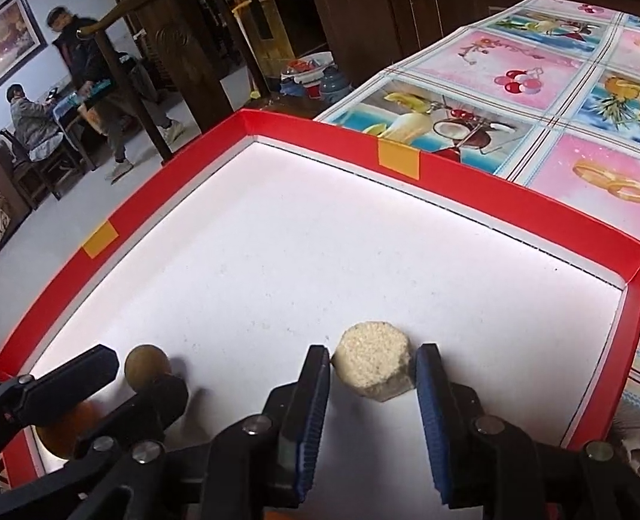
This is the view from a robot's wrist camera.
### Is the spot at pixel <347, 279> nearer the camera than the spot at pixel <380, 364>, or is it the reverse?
The spot at pixel <380, 364>, by the look of it.

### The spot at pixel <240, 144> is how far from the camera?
25.1 centimeters.

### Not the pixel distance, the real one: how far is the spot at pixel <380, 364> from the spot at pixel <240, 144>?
Estimated: 19.6 centimeters.

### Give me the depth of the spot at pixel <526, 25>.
About 31.2 centimeters.

